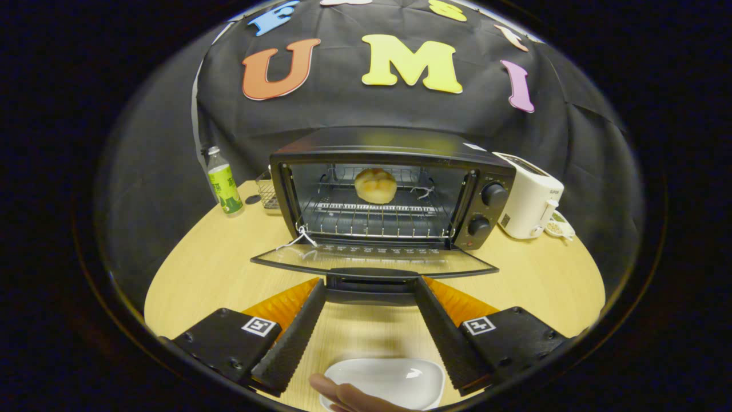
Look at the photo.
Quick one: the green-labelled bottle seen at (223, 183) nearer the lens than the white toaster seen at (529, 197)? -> no
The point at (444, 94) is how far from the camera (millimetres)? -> around 470 mm
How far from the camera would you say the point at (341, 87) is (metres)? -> around 0.471 m
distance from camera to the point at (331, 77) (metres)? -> around 0.450 m
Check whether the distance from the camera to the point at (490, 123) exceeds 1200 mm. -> no
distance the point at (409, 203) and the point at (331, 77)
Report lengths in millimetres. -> around 544 mm
